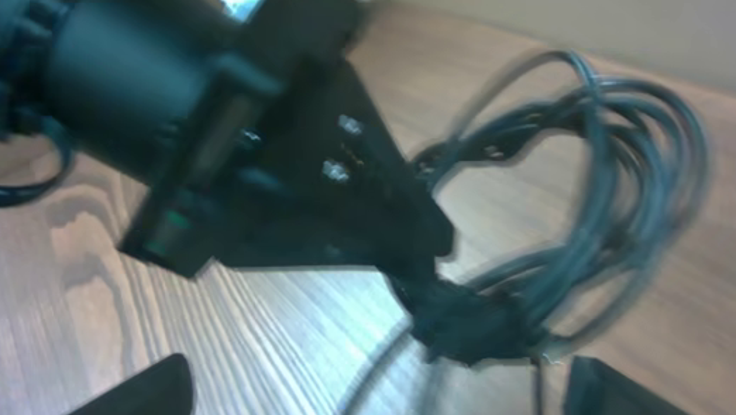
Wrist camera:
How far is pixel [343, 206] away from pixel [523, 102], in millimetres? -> Approximately 462mm
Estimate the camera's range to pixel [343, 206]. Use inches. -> Approximately 5.2in
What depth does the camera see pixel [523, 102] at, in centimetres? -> Approximately 53.4cm
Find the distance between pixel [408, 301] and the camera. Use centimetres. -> Approximately 15.9cm
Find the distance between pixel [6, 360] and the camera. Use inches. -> Approximately 16.6in
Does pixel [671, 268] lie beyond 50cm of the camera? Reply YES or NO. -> NO
